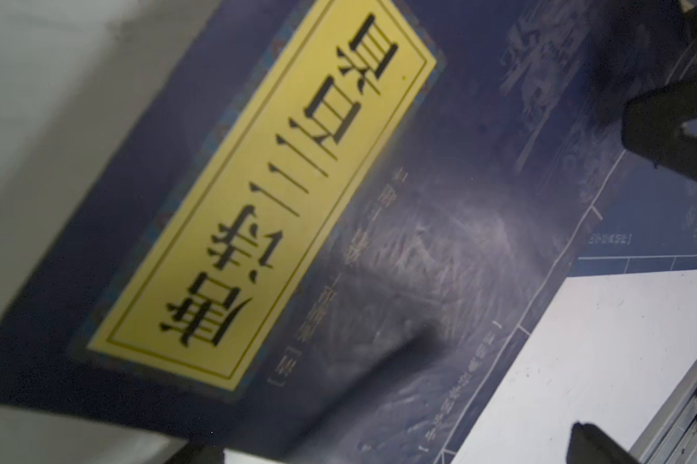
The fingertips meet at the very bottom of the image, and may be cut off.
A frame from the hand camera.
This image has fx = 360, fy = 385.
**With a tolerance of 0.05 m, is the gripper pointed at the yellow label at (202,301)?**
no

